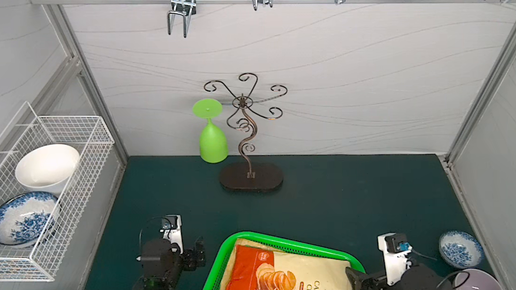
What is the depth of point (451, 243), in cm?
99.8
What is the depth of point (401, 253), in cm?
62.4
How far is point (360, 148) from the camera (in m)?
1.262
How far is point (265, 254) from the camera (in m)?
0.846
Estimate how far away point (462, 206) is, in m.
1.140
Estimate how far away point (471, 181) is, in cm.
115.4
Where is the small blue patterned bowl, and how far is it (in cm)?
(462, 249), 99.3 cm
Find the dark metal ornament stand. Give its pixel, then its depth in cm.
(236, 177), 117.1 cm
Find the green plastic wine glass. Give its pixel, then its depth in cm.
(212, 152), 98.7 cm
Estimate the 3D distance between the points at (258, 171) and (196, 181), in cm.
21.8
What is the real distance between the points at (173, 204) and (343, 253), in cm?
57.5
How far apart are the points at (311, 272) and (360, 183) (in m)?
0.463
